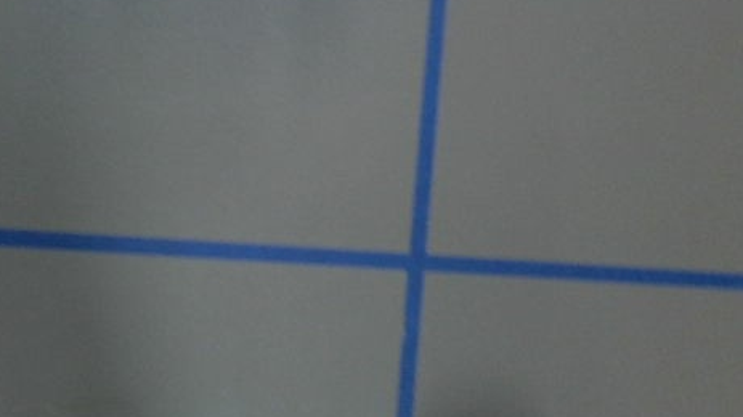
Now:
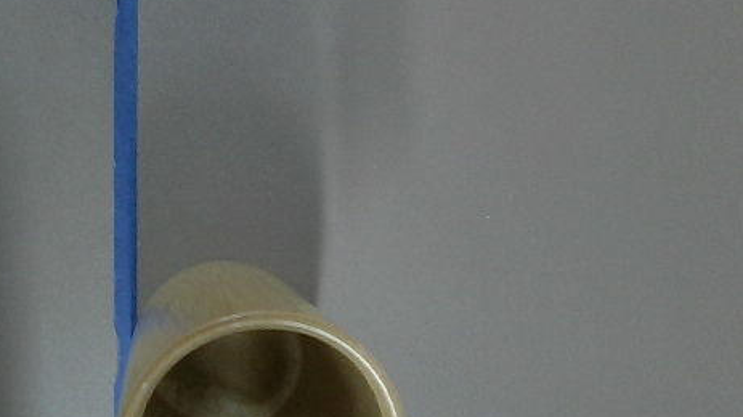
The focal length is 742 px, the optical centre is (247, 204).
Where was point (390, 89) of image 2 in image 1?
[602, 400]
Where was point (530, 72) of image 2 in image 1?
[707, 390]
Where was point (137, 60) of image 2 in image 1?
[417, 372]
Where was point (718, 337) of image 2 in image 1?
out of view
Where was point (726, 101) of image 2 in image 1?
out of view
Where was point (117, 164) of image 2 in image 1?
out of view
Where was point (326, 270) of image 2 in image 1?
out of view
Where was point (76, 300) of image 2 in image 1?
out of view
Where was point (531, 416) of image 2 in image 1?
out of view
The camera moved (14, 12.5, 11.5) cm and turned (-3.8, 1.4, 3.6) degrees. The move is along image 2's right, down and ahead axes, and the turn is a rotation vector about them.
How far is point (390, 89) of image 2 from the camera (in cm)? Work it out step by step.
Same point in image 1: (602, 400)
Lens distortion: small
Without the rotation = (602, 400) rotated by (3.8, -1.4, -3.6) degrees = (585, 325)
Disparity in y = 325 - 89 = 236 px
Pixels from centre = 325 - 204 = 121 px
Depth = (focal length * move down - pixels from centre * move ahead) / disparity = (742 * 12.5 - 121 * 11.5) / 236 = (9275 - 1391.5) / 236 = 7883.5 / 236 = 33.4 cm
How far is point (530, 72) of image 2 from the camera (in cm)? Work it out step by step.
Same point in image 1: (707, 390)
Lens distortion: small
Without the rotation = (707, 390) rotated by (3.8, -1.4, -3.6) degrees = (685, 308)
Disparity in y = 308 - 72 = 236 px
Pixels from centre = 308 - 204 = 104 px
Depth = (focal length * move down - pixels from centre * move ahead) / disparity = (742 * 12.5 - 104 * 11.5) / 236 = (9275 - 1196) / 236 = 8079 / 236 = 34.2 cm
